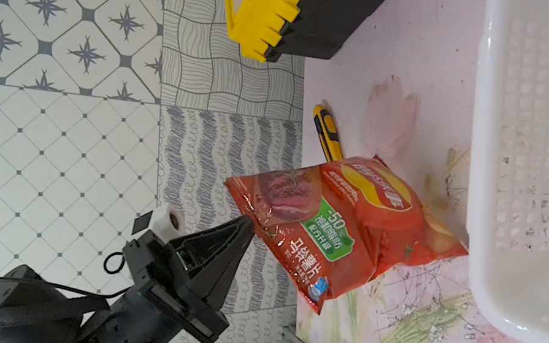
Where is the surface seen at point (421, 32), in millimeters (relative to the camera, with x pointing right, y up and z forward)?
(187, 162, 511)

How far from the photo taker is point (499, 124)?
311 millimetres

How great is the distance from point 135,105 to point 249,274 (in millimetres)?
355

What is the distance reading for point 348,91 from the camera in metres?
0.652

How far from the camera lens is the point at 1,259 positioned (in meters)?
0.644

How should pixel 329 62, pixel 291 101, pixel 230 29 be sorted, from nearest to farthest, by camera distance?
1. pixel 230 29
2. pixel 329 62
3. pixel 291 101

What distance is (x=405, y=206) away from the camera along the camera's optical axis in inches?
16.00

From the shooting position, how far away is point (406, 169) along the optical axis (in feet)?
1.719

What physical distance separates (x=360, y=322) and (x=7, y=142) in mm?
581

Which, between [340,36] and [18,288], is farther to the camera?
[340,36]

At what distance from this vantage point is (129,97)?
715mm

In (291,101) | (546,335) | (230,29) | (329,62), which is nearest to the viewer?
(546,335)

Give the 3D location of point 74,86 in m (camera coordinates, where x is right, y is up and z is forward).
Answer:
(-0.309, 0.122, 0.683)

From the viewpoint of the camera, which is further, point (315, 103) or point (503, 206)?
point (315, 103)

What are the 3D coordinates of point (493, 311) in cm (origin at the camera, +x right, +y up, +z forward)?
(16.3, -9.6, 28.7)

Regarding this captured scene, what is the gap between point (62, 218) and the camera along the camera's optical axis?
0.676 meters

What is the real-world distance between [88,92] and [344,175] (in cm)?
47.2

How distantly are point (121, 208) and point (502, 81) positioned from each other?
1.971 ft

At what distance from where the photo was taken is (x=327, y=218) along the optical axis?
382 millimetres

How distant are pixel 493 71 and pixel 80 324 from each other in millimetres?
381

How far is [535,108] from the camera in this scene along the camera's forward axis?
325mm

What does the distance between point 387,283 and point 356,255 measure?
0.692 ft

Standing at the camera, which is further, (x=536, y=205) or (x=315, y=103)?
(x=315, y=103)
